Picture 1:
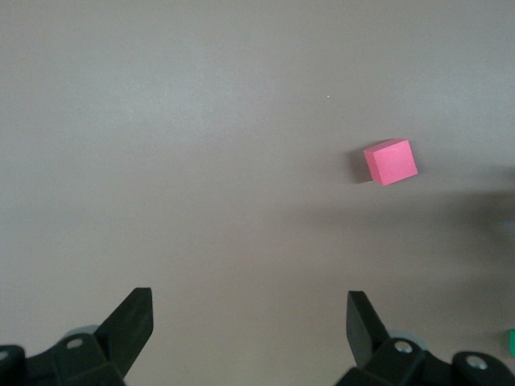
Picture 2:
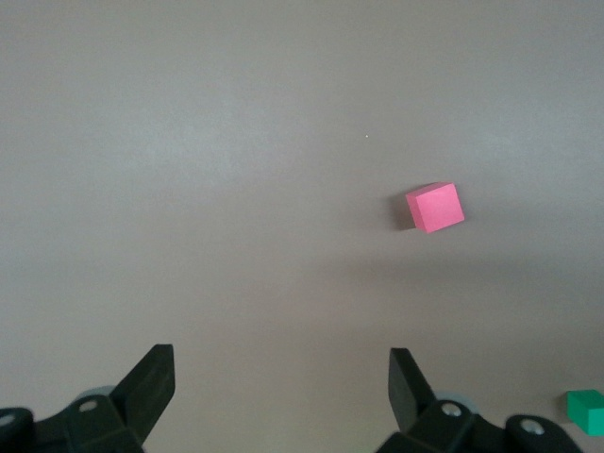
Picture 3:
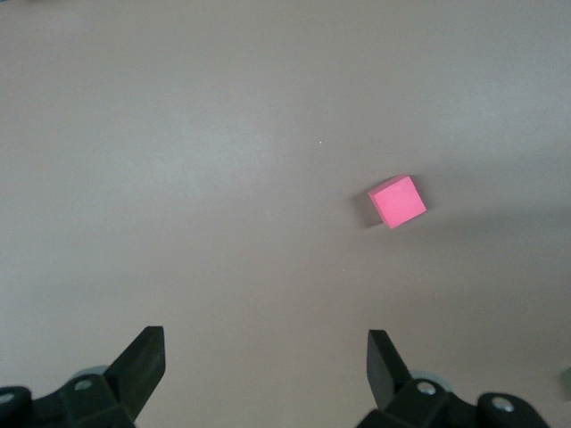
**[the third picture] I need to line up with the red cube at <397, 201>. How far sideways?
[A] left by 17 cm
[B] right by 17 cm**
B

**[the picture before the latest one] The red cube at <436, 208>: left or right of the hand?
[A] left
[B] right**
B

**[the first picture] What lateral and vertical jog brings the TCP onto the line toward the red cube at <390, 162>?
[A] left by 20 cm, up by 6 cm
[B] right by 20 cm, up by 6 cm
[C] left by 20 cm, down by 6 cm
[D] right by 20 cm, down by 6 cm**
B

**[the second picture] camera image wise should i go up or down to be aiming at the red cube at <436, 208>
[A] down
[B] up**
B

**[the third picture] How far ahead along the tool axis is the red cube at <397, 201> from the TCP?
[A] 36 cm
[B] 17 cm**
A

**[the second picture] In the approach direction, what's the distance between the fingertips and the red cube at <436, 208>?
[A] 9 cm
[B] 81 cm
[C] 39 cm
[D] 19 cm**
C

